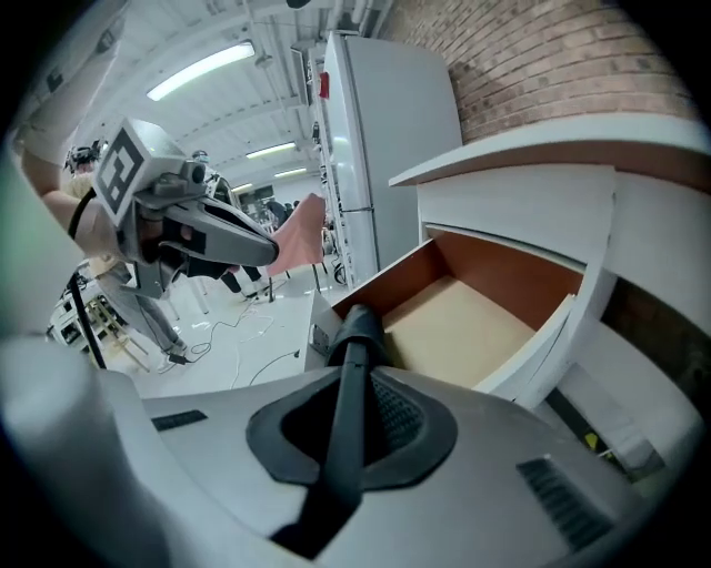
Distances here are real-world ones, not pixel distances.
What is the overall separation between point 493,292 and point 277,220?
521.6 cm

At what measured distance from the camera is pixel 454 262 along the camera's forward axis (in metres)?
0.314

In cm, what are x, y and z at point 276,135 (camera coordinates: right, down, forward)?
(-193.3, -343.4, 296.0)

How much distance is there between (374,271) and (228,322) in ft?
4.683

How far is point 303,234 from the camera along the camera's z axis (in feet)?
4.402

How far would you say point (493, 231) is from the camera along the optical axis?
0.548ft

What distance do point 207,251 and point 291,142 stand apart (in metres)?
4.591

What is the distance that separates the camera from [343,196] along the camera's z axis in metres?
0.927

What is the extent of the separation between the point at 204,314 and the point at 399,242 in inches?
82.69

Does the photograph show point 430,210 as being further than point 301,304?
No

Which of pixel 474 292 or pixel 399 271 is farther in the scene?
pixel 399 271

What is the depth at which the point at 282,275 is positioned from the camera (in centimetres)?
217.2

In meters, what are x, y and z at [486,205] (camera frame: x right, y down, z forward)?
(0.155, -0.092, 0.164)

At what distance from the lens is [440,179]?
22.7cm

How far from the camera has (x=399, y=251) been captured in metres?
0.737

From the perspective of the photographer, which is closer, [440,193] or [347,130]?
[440,193]

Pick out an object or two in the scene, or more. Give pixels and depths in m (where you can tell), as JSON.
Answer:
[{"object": "open drawer", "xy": [468, 323], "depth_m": 0.257}, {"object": "black umbrella", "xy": [359, 332]}]

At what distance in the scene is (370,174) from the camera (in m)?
0.580
